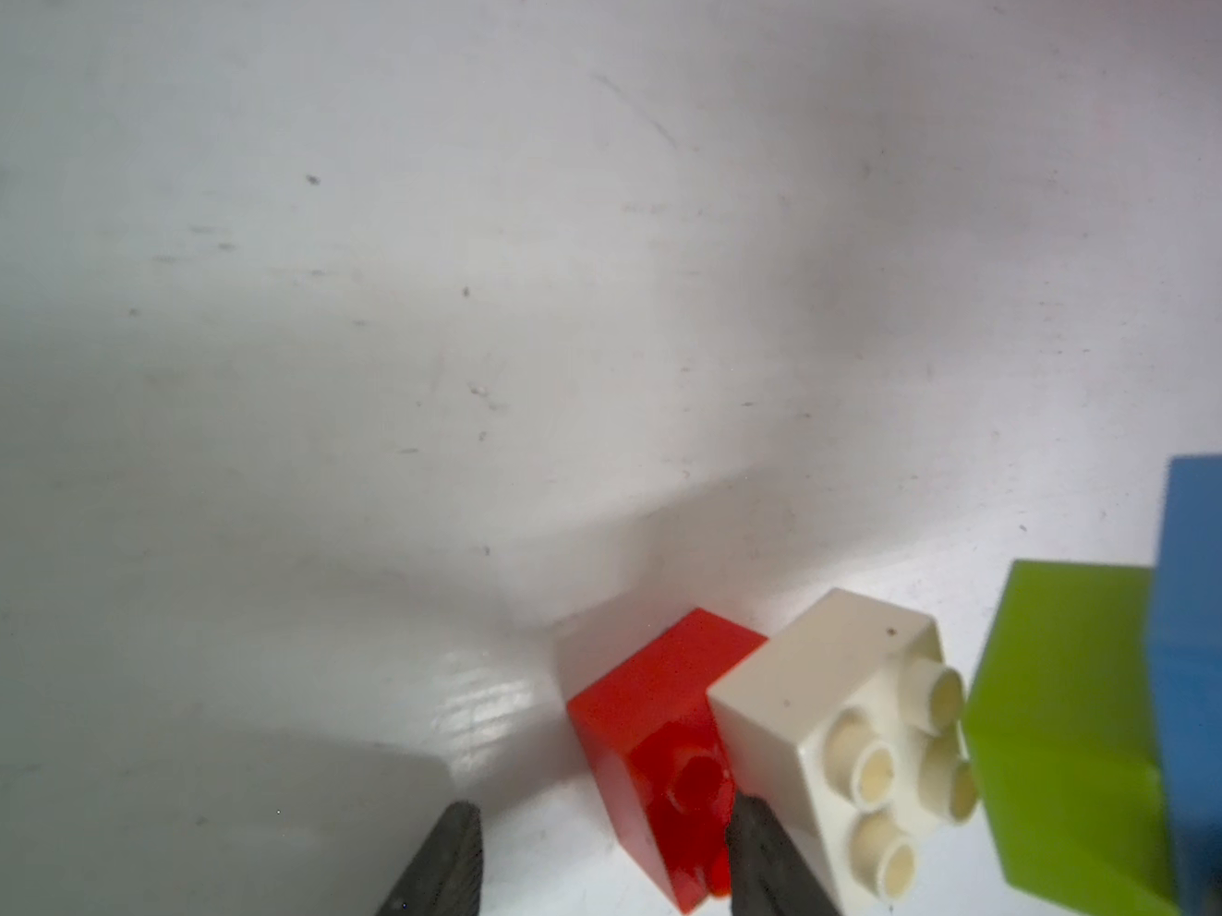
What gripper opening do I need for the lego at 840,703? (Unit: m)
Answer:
About 0.031 m.
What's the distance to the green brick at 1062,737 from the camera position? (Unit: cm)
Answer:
Estimated at 7.6 cm.
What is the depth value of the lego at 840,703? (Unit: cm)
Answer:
About 8.0 cm.
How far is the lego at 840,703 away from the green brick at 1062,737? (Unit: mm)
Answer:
Close to 27 mm.
